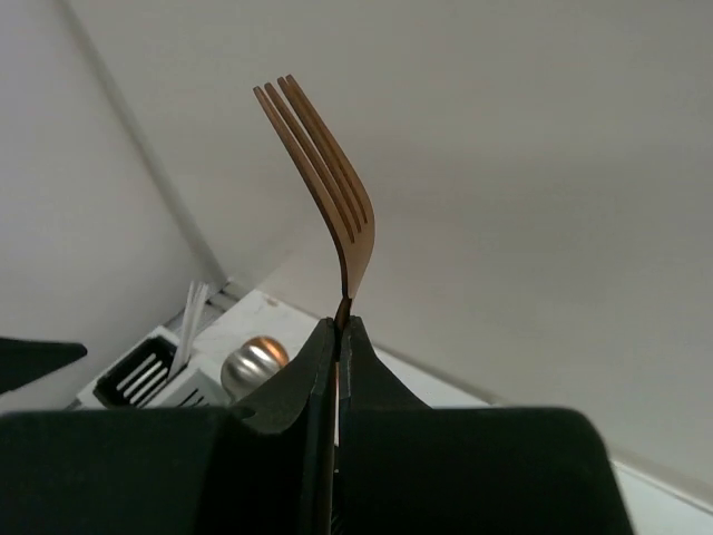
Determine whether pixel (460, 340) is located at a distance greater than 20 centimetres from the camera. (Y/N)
Y

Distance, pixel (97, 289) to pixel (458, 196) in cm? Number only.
62.5

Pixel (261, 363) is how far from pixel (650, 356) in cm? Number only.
28.8

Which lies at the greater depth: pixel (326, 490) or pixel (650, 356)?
pixel (650, 356)

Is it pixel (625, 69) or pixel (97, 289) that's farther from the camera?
pixel (97, 289)

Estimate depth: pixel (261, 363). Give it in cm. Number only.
35.4

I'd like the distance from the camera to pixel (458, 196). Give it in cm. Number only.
32.7

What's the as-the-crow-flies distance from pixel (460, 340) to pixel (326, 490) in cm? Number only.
40.5

